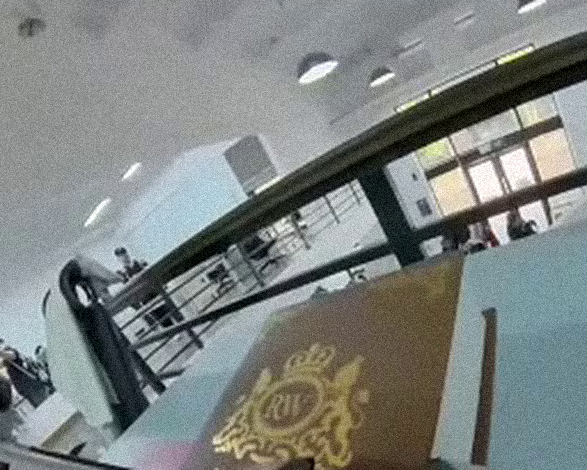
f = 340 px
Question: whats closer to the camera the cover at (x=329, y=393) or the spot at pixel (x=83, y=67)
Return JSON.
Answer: {"estimate": "cover at (x=329, y=393)"}

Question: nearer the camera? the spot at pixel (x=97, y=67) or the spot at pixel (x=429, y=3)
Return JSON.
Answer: {"estimate": "spot at pixel (x=97, y=67)"}

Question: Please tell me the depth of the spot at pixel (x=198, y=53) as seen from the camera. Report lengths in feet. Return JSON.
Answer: {"estimate_ft": 15.7}

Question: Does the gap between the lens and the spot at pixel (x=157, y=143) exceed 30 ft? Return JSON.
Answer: {"estimate": false}

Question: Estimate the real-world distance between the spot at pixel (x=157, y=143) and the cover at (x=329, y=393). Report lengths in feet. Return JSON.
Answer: {"estimate_ft": 14.7}

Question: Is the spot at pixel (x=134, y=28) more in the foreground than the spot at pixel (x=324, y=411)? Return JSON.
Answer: {"estimate": false}

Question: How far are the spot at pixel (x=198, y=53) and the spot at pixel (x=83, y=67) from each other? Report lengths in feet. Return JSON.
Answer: {"estimate_ft": 5.6}

